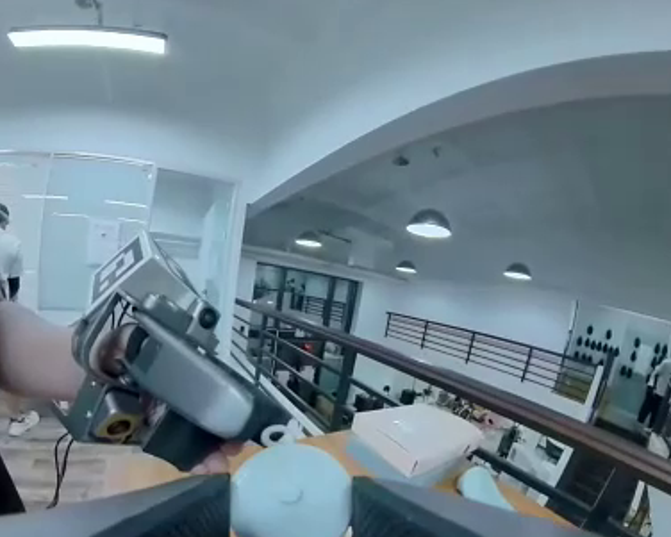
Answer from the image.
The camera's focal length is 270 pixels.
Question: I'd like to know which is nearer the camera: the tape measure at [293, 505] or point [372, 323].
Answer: The tape measure at [293, 505]

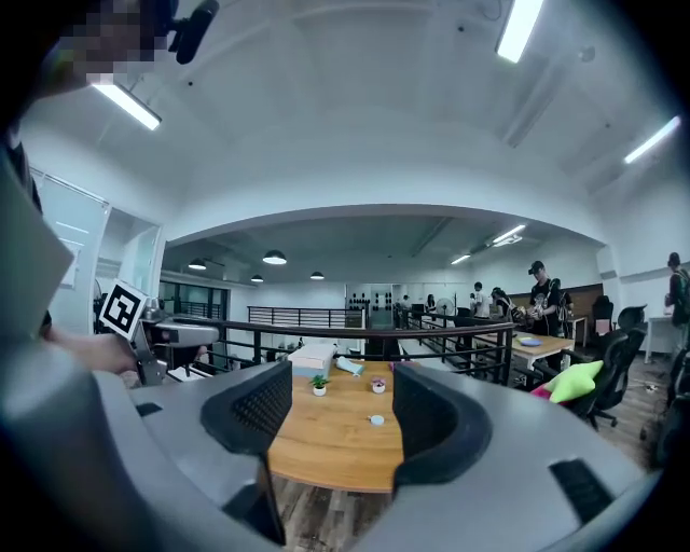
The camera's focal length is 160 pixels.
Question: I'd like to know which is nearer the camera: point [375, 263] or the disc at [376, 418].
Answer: The disc at [376, 418]

